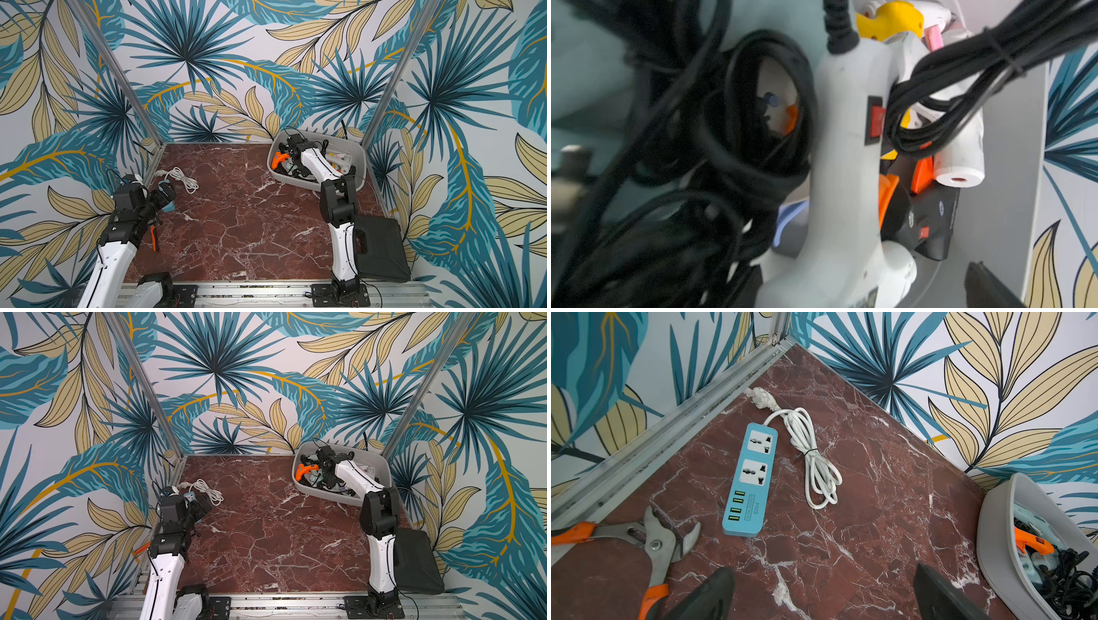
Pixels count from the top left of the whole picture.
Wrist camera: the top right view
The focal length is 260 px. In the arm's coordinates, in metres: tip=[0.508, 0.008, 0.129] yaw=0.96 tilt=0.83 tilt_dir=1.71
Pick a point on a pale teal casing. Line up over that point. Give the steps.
Pale teal casing: pixel (580, 64)
Spot straight below the gripper: (782, 227)
Gap right in the picture: about -0.080 m
Gap up in the picture: about 0.067 m
Picture right, in the arm's axes = (cos(yaw), sin(yaw)) = (cos(0.96), sin(0.96)) = (0.574, 0.819)
Picture up, in the arm's axes = (-sin(yaw), cos(yaw)) = (-0.819, 0.574)
Move = gap right * picture right + gap up * picture up = -0.080 * (0.574, 0.819) + 0.067 * (-0.819, 0.574) = (-0.101, -0.027) m
Target = tip + move = (0.508, 0.008) + (-0.101, -0.027) = (0.407, -0.019) m
Length of the move = sqrt((-0.101)^2 + (-0.027)^2) = 0.105 m
Lined up to begin with (within 0.02 m)? 0.105 >= 0.02, so no
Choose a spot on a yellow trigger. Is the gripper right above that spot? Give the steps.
Yellow trigger: pixel (893, 20)
Spot straight below the gripper: (782, 227)
Gap right in the picture: about 0.064 m
Gap up in the picture: about 0.129 m
Picture right, in the arm's axes = (cos(yaw), sin(yaw)) = (cos(0.96), sin(0.96)) = (0.574, 0.819)
Picture up, in the arm's axes = (-sin(yaw), cos(yaw)) = (-0.819, 0.574)
Move = gap right * picture right + gap up * picture up = 0.064 * (0.574, 0.819) + 0.129 * (-0.819, 0.574) = (-0.069, 0.126) m
Target = tip + move = (0.508, 0.008) + (-0.069, 0.126) = (0.439, 0.134) m
Length of the move = sqrt((-0.069)^2 + 0.126^2) = 0.144 m
Lined up (within 0.02 m)? 0.144 >= 0.02, so no
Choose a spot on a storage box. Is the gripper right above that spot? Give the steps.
Storage box: pixel (1011, 192)
Spot straight below the gripper: (782, 227)
Gap right in the picture: about 0.213 m
Gap up in the picture: about 0.006 m
Picture right, in the arm's axes = (cos(yaw), sin(yaw)) = (cos(0.96), sin(0.96)) = (0.574, 0.819)
Picture up, in the arm's axes = (-sin(yaw), cos(yaw)) = (-0.819, 0.574)
Move = gap right * picture right + gap up * picture up = 0.213 * (0.574, 0.819) + 0.006 * (-0.819, 0.574) = (0.117, 0.178) m
Target = tip + move = (0.508, 0.008) + (0.117, 0.178) = (0.625, 0.186) m
Length of the move = sqrt(0.117^2 + 0.178^2) = 0.213 m
Lined up (within 0.02 m)? 0.213 >= 0.02, so no
